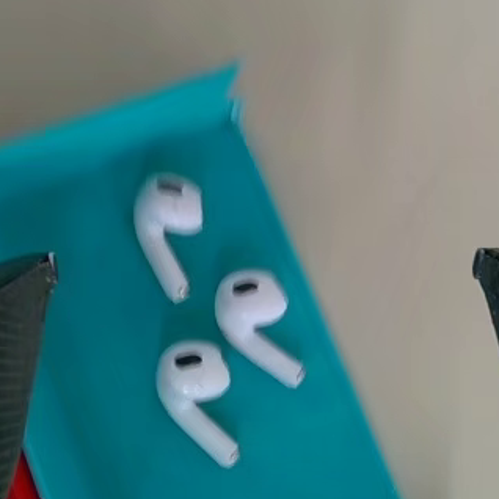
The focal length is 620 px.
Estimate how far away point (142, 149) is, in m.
0.200
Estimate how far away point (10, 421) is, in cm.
8.2
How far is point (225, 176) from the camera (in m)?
0.202
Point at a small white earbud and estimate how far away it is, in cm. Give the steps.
Position in the image: (192, 374)
Edge pixels: (189, 340), (200, 446)
Apparent span = sqrt((200 - 189)^2 + (446 - 340)^2) = 107 px
True span ≈ 3.2 cm
Depth = focal length * true span / apparent span = 620 * 3.2 / 107 = 18.5 cm
